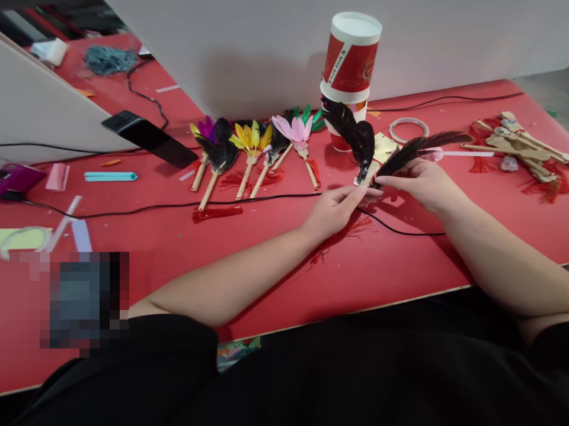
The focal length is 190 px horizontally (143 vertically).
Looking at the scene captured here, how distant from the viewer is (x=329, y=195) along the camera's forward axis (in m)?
0.292

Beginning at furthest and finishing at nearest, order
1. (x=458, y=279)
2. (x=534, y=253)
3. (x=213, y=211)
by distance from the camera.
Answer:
(x=213, y=211) → (x=458, y=279) → (x=534, y=253)

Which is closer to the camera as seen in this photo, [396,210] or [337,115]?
[337,115]

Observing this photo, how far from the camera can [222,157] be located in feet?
1.568

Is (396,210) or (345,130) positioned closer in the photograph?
(345,130)

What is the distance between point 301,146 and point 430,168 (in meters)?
0.281

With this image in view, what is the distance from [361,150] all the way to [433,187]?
0.411 ft

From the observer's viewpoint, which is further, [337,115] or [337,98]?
[337,98]

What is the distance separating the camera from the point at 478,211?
7.97 inches

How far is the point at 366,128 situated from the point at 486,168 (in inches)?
12.74

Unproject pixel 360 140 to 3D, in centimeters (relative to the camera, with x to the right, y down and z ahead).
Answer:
(9.8, -12.5, 23.2)

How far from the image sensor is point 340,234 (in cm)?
34.1

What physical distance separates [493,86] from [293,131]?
525 mm

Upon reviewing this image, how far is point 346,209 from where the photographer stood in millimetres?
271

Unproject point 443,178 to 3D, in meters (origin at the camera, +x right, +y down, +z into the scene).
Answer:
(0.224, -0.065, 0.223)

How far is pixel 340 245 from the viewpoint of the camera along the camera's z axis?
1.102 feet

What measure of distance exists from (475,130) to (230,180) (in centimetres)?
57.0

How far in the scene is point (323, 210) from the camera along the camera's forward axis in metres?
0.279

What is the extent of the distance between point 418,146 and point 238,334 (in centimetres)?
47.4

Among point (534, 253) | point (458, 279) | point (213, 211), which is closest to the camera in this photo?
point (534, 253)

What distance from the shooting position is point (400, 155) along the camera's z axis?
25.1 cm

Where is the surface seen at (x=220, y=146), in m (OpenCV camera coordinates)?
(-0.130, -0.196, 0.482)

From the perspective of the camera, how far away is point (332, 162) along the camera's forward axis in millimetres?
409
